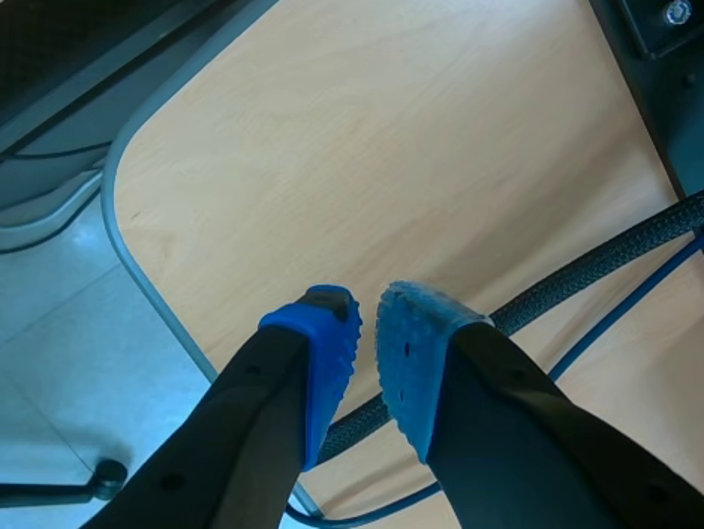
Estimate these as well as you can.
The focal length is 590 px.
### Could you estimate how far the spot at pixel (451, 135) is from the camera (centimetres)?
The distance from the camera to the spot at pixel (451, 135) comes out to 27.0 cm.

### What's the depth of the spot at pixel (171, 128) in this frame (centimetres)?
Seen from the camera, the spot at pixel (171, 128) lies at a depth of 26.1 cm.

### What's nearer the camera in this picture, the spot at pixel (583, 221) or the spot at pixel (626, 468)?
In this photo, of the spot at pixel (583, 221) and the spot at pixel (626, 468), the one closer to the camera is the spot at pixel (626, 468).

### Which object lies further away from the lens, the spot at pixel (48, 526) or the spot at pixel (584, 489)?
Measured from the camera, the farther of the spot at pixel (48, 526) and the spot at pixel (584, 489) is the spot at pixel (48, 526).

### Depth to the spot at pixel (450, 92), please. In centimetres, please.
The distance from the camera to the spot at pixel (450, 92) comes out to 26.6 cm.

